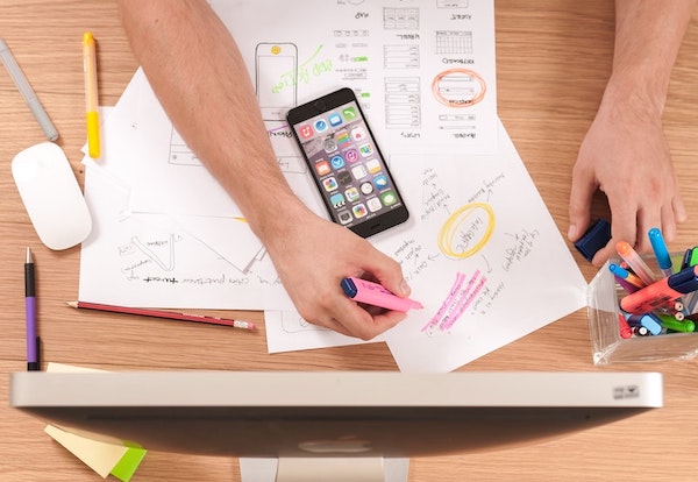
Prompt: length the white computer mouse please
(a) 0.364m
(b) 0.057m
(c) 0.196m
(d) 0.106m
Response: d

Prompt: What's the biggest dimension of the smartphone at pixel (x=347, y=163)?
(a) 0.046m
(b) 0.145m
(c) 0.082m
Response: b

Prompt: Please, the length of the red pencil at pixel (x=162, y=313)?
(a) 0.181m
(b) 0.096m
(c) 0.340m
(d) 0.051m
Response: a

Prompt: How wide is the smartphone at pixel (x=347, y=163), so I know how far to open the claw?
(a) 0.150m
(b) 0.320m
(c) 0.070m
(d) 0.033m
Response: c

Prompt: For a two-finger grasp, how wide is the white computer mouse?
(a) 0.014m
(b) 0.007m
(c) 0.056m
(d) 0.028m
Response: c

